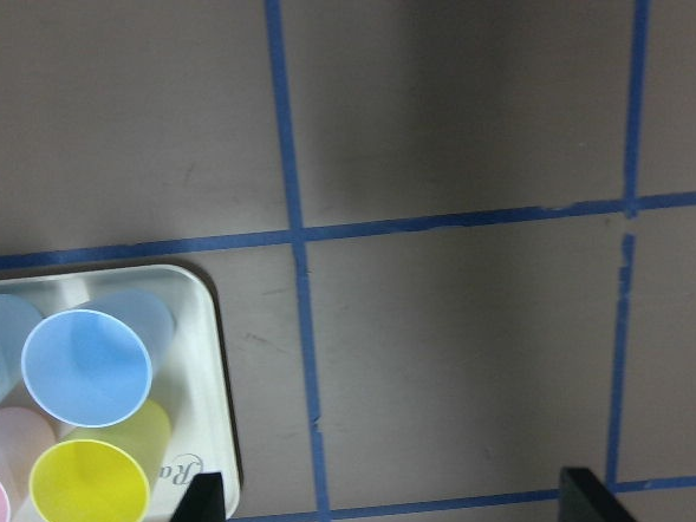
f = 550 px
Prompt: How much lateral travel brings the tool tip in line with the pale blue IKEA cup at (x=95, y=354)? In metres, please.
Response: 0.195 left

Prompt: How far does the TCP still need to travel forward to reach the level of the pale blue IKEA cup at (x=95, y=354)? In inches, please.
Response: 9.1

